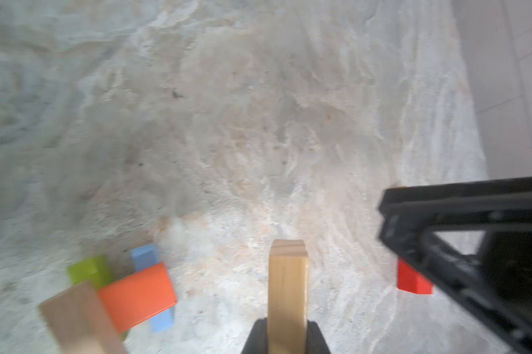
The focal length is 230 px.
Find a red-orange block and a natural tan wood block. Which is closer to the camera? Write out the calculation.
Red-orange block: pixel (138, 296), depth ≈ 15.1 cm
Natural tan wood block: pixel (75, 315), depth ≈ 11.4 cm
Depths: 11.4 < 15.1
Answer: natural tan wood block
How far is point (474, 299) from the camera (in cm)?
7.8
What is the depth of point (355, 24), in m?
0.32
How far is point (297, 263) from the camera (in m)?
0.08
